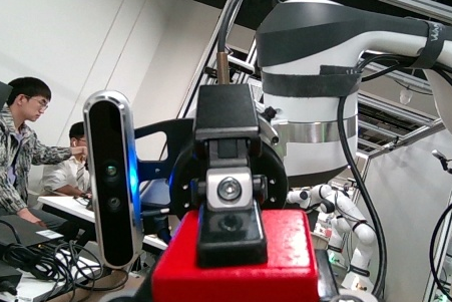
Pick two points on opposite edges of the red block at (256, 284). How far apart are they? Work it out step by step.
Actual size ≈ 4.8 cm
Endpoints: (151, 284), (317, 284)
Apparent size = 317 - 151 = 166 px
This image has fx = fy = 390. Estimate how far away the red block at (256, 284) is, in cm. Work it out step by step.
Depth = focal length × actual size / apparent size = 390 × 4.8 / 166 = 11.3 cm
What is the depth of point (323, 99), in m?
0.39
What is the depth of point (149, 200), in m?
0.22
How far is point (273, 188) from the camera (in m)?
0.17
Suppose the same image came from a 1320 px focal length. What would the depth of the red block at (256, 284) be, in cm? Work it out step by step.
Depth = focal length × actual size / apparent size = 1320 × 4.8 / 166 = 38.2 cm
